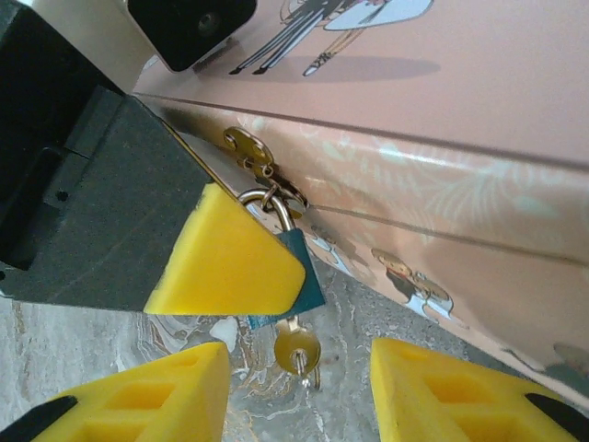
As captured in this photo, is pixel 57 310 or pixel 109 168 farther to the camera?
pixel 57 310

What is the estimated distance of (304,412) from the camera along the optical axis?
19.1 centimetres

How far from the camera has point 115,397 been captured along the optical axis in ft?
0.22

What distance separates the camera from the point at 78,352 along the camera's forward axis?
0.26 meters

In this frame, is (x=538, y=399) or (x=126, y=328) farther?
(x=126, y=328)

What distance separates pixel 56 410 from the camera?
0.06 metres

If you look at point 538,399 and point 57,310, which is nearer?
point 538,399

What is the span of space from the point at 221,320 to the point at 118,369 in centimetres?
8.2

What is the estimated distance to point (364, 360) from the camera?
19.1cm

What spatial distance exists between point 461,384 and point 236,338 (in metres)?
0.17

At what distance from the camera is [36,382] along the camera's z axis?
260mm

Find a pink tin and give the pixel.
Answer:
[442,212]

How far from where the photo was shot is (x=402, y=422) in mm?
68

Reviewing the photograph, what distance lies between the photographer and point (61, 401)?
6.4cm

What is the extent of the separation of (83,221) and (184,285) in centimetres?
2.7

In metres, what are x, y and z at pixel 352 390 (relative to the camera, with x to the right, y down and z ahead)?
(0.030, 0.089, 0.187)

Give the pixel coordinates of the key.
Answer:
[296, 352]

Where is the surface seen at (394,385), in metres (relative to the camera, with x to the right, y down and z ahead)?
(0.020, 0.034, 0.073)
